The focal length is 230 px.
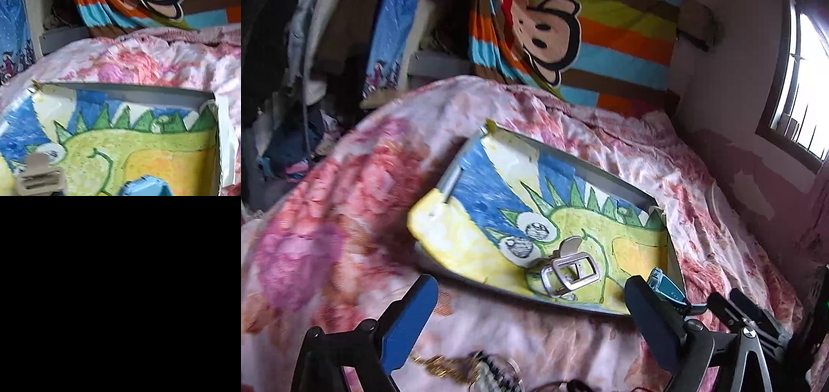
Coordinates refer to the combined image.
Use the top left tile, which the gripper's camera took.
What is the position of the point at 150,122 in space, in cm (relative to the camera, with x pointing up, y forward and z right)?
(-3.8, 34.5, 4.5)

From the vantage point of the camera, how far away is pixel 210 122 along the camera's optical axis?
0.962ft

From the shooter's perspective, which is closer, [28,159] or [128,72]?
[28,159]

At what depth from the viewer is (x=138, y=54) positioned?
26.23 inches

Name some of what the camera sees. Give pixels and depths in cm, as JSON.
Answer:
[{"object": "shallow grey tray", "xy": [139, 98], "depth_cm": 38.5}]

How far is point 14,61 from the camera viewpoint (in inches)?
44.73

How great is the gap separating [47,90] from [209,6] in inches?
51.53

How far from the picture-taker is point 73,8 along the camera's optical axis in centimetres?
135.7

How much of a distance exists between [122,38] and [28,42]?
0.60 meters

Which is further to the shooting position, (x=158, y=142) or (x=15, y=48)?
(x=15, y=48)

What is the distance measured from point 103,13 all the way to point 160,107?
3.416 ft

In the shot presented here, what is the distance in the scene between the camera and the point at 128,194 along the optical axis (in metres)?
0.20

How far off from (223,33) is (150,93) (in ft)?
3.22

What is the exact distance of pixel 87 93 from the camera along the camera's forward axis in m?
0.41

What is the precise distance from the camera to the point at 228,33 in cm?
112.9

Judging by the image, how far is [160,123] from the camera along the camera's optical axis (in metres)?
0.34

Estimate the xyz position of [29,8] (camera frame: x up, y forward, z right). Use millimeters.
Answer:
(600, 1333, -602)

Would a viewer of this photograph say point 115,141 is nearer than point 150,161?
No
